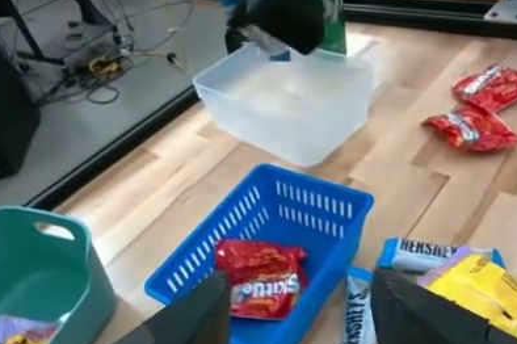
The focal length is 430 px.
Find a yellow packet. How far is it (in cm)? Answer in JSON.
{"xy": [471, 281], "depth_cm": 28.7}
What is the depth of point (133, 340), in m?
0.068
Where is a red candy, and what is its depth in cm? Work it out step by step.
Pixel: (261, 264)
Edge pixels: (260, 242), (260, 318)
Span in the image = 318 − 242 = 76 px
True span ≈ 6.4 cm
Depth = focal length × true span / span in the image = 430 × 6.4 / 76 = 36.2 cm
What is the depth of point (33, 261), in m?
0.404
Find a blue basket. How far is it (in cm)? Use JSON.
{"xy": [284, 208], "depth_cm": 38.8}
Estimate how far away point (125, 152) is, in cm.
54.2
